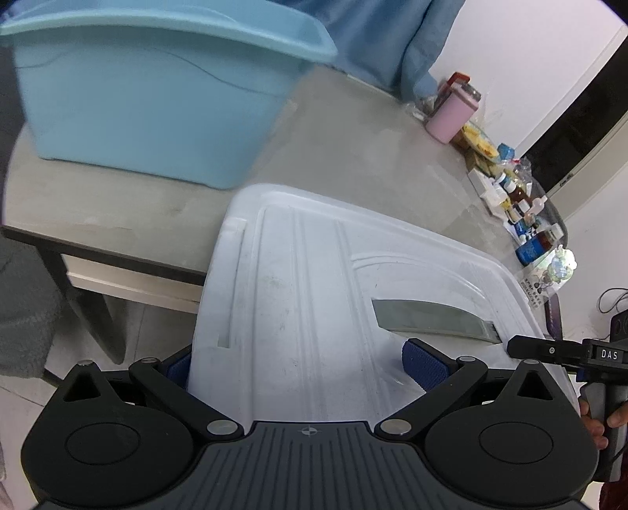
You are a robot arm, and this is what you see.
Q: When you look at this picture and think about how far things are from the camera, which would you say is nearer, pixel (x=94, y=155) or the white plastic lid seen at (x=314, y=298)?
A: the white plastic lid seen at (x=314, y=298)
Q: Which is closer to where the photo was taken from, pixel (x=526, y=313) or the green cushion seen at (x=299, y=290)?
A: I can't spot any green cushion.
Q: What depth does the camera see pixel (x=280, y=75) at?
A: 18.1 cm
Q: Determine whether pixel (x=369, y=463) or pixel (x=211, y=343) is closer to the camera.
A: pixel (x=369, y=463)
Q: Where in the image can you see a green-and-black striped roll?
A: I don't see a green-and-black striped roll.
